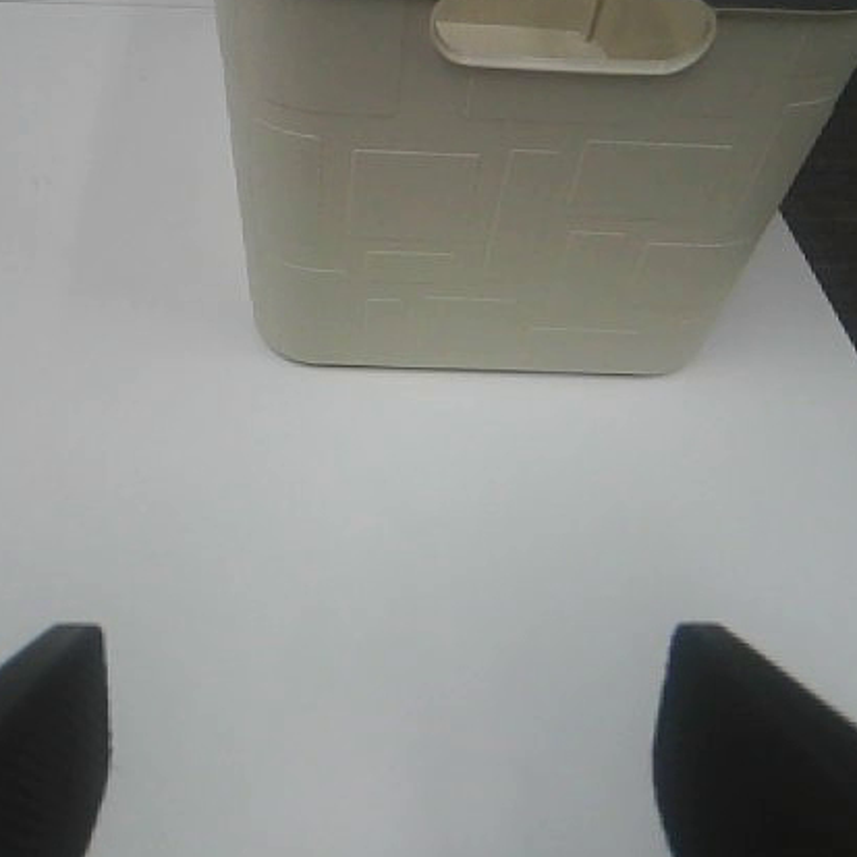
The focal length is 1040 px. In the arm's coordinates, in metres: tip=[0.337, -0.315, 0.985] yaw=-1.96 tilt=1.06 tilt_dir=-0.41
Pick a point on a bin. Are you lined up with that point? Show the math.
Bin: pixel (550, 198)
Going straight down, the gripper lands: below the image
Offset right in the image ≈ 0.064 m
Offset up in the image ≈ 0.224 m
Image right, in the arm's axes = (cos(yaw), sin(yaw)) = (cos(-1.96), sin(-1.96)) = (-0.379, -0.925)
Image up, in the arm's axes = (-sin(yaw), cos(yaw)) = (0.925, -0.379)
Move = offset right × image right + offset up × image up = 0.064 × (-0.379, -0.925) + 0.224 × (0.925, -0.379) = (0.183, -0.144) m
New position = tip + move = (0.337, -0.315) + (0.183, -0.144) = (0.520, -0.459) m
Distance to move = √(0.183² + (-0.144)²) = 0.233 m
Lined up (within 0.02 m)? 0.233 ≥ 0.02, so no
